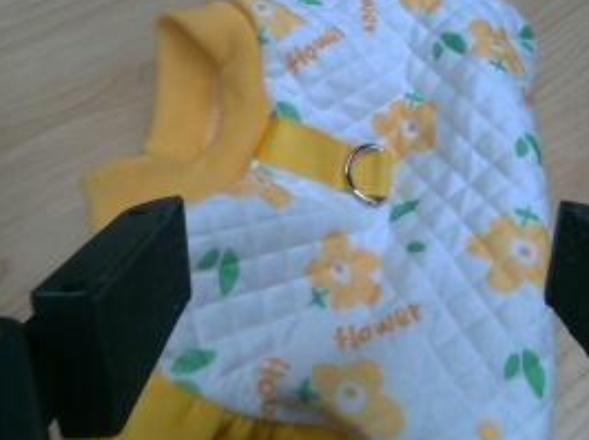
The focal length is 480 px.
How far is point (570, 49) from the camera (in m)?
0.259
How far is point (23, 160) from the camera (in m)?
0.203
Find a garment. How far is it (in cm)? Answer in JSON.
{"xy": [362, 350], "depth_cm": 15.0}
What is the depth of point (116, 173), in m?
0.148
